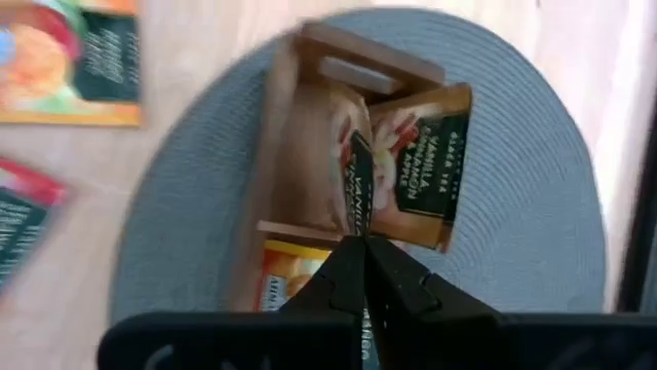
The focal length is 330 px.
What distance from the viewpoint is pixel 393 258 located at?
0.275 ft

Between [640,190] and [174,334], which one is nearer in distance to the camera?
[174,334]

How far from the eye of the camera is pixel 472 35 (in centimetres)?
23.8

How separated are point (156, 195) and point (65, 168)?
41 millimetres

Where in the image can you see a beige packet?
(421, 165)

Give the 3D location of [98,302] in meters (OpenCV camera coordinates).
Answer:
(-0.111, 0.055, 0.158)

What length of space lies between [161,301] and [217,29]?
14.4cm

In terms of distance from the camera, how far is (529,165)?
0.258m

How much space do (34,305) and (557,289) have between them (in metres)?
0.344

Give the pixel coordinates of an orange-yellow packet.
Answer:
[282,278]

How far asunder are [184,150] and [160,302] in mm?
78

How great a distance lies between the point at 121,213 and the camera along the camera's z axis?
0.161 m

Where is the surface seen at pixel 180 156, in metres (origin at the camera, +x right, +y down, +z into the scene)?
(-0.077, -0.015, 0.170)

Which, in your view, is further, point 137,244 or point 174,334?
point 137,244

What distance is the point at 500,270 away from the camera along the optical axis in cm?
24.8

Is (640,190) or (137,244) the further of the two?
(640,190)

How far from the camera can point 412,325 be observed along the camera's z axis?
2.42 inches

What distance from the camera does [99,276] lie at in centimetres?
15.8

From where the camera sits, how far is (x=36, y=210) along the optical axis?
0.148 metres
